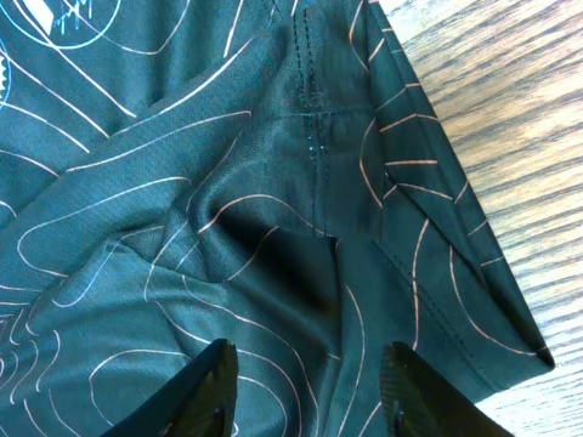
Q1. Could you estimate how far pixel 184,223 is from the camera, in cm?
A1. approx. 12.9 cm

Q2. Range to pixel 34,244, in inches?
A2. approx. 5.9 in

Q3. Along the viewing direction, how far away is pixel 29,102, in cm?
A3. approx. 13.9 cm

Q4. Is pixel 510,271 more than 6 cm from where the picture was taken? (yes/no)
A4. yes

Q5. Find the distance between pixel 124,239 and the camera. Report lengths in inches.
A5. approx. 5.6 in

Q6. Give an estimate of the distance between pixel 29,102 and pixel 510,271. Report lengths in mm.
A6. approx. 175 mm

